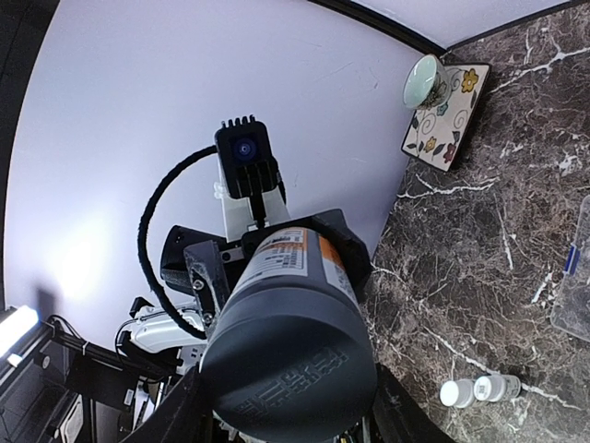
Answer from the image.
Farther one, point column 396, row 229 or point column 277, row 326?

point column 396, row 229

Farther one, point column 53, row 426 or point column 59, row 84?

point column 53, row 426

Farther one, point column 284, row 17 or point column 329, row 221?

point column 284, row 17

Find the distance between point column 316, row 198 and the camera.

0.701 meters

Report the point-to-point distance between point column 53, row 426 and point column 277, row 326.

5.278 meters

